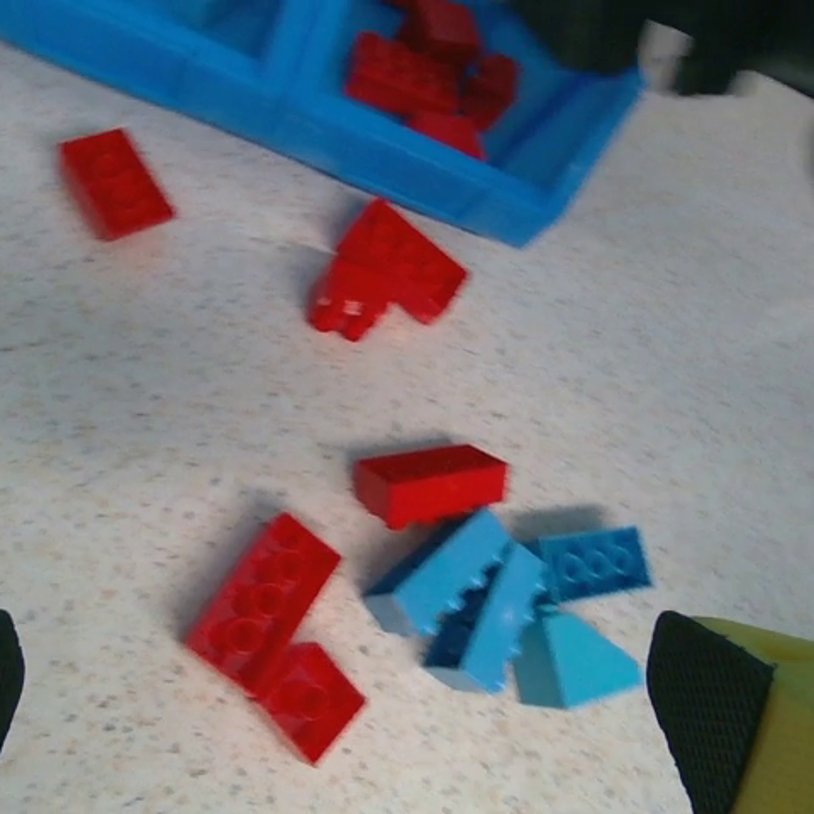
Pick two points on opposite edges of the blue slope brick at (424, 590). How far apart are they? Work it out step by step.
True span ~ 6.8 cm
Edges: (383, 627), (499, 523)
Span in pixels = sqrt((499 - 383)**2 + (627 - 523)**2) = 156 px
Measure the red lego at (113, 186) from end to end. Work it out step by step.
True span ~ 4.7 cm
Edges: (84, 138), (139, 229)
Span in pixels = sqrt((139 - 84)**2 + (229 - 138)**2) = 106 px
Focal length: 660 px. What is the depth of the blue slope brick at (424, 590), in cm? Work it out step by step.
Distance from the camera = focal length * true span / span in pixels = 660 * 6.8 / 156 = 28.8 cm
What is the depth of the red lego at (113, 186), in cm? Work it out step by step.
Distance from the camera = focal length * true span / span in pixels = 660 * 4.7 / 106 = 29.3 cm
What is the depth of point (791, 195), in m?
0.541
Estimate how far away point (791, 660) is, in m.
0.074
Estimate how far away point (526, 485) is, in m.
0.344
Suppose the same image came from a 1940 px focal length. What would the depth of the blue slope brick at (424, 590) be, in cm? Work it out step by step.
Distance from the camera = focal length * true span / span in pixels = 1940 * 6.8 / 156 = 84.6 cm
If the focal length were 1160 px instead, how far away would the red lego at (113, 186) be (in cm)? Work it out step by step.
Distance from the camera = focal length * true span / span in pixels = 1160 * 4.7 / 106 = 51.4 cm
